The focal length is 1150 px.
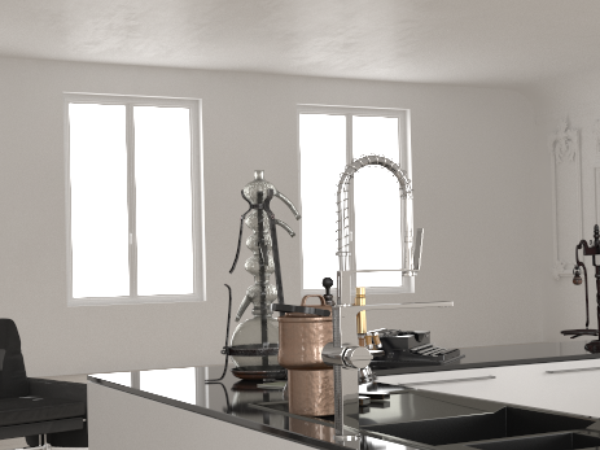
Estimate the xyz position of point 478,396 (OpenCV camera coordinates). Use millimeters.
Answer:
(618, 591, 3916)

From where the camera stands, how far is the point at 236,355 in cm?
353

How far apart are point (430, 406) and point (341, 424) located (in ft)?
1.82

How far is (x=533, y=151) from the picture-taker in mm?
17227

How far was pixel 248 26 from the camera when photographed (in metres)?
12.4

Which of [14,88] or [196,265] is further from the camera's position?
[196,265]

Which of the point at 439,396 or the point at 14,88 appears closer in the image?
the point at 439,396

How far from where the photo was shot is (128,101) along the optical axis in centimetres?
1475

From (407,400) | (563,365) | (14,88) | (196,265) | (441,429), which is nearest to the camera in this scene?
(441,429)

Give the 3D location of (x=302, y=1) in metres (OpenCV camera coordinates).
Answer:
(0.03, -2.18, 11.25)

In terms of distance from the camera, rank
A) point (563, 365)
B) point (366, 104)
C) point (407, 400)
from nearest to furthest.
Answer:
1. point (407, 400)
2. point (563, 365)
3. point (366, 104)

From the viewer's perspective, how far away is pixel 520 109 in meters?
17.2

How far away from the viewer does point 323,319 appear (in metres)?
2.64

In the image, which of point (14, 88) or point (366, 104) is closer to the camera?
point (14, 88)

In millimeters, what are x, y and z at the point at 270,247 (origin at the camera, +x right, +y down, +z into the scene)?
(-91, 69, 3586)

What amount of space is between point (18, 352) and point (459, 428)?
5.02 meters

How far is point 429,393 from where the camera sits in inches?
118

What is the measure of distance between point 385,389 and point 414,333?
1.08 meters

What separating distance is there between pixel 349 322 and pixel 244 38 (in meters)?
11.0

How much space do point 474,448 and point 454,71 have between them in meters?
13.6

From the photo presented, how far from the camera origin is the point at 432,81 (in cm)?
1619

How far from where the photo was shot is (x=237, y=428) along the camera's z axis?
8.84 feet

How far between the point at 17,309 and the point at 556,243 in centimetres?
774
